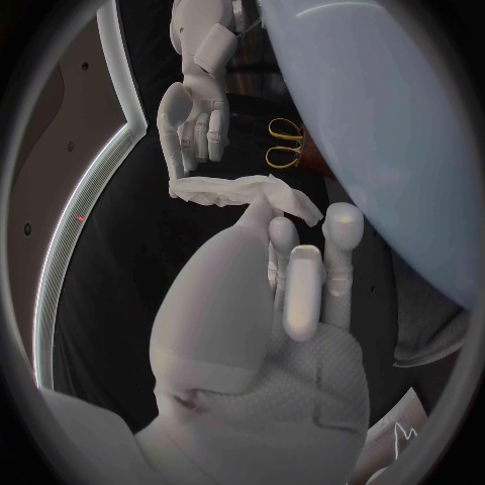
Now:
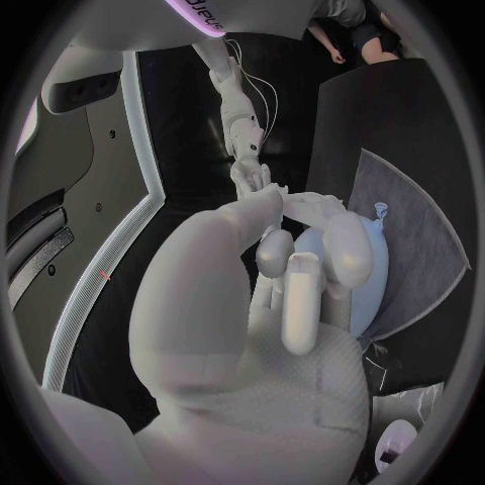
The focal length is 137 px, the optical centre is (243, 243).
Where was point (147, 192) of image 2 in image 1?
[125, 121]
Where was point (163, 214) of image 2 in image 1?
[145, 145]
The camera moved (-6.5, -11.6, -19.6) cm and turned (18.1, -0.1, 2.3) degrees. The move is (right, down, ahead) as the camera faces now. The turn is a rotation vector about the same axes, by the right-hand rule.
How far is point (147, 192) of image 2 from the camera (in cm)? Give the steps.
In image 1: (125, 121)
Lens distortion: too large to triangulate
Depth ≈ 113.8 cm
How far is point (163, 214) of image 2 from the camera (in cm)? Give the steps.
In image 1: (145, 145)
Lens distortion: too large to triangulate
Depth ≈ 123.8 cm
